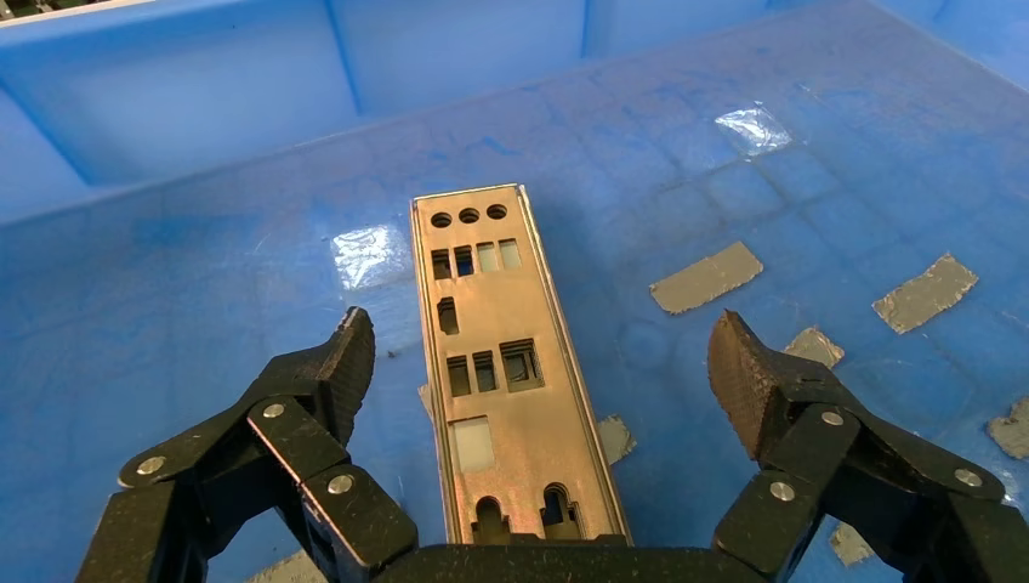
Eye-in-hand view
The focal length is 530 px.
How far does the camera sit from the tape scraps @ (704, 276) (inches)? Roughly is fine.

About 8 in from the camera.

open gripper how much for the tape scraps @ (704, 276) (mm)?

17 mm wide.

